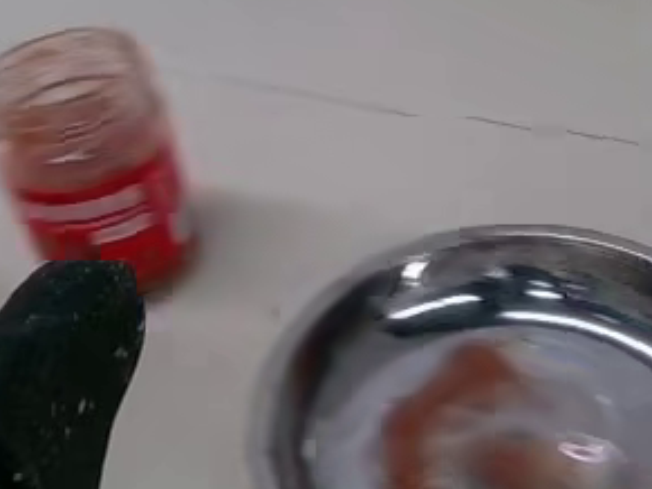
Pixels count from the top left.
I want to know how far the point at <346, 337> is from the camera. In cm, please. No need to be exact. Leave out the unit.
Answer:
27
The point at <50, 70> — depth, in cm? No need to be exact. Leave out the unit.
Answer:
29
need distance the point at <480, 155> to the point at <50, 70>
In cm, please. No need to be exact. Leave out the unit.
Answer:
17
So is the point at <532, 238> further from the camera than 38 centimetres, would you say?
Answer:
no
